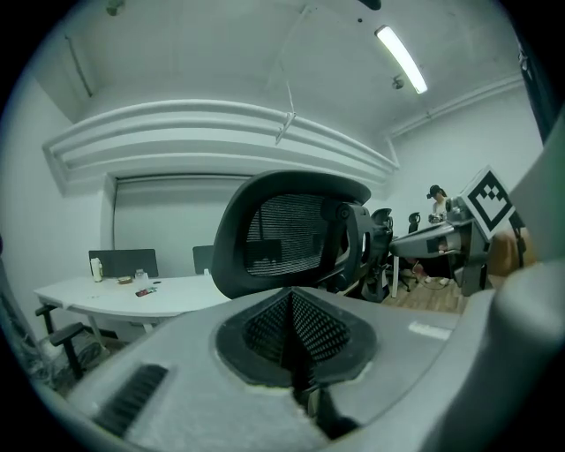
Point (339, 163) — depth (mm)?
1716 millimeters.
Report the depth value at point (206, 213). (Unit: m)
1.292 meters.
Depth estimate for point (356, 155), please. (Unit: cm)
153.8 centimeters.
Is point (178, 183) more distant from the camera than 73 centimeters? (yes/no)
Yes.
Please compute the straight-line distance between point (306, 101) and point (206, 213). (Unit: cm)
220.6 centimeters.
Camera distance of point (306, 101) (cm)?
164.2 centimeters.
